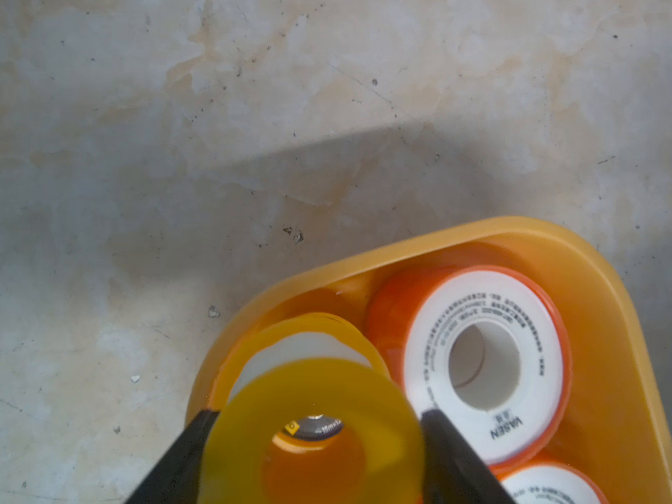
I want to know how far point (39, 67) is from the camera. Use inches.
6.3 inches
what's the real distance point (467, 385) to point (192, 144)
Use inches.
6.5 inches
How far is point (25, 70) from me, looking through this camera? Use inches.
6.3 inches
